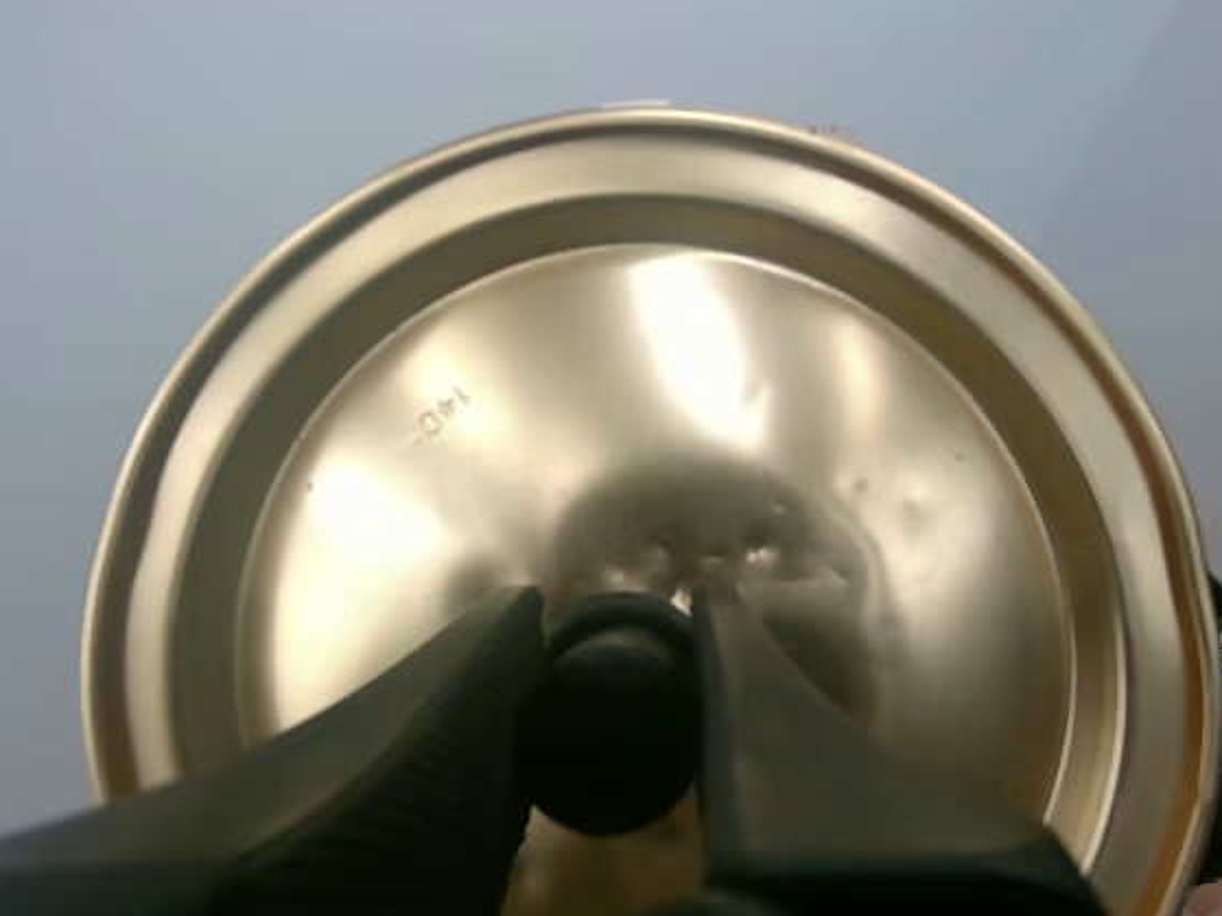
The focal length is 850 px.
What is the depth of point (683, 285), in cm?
13.8
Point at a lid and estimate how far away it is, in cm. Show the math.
Position in the image: (608, 348)
Opposite edges: (147, 419), (1200, 561)
Size in pixels = √((1200 - 147)² + (561 - 419)²) = 1063 px
Actual size ≈ 16.2 cm
Depth = focal length × actual size / size in pixels = 850 × 16.2 / 1063 = 13.0 cm
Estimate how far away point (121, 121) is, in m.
0.317
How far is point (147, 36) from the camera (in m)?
0.311
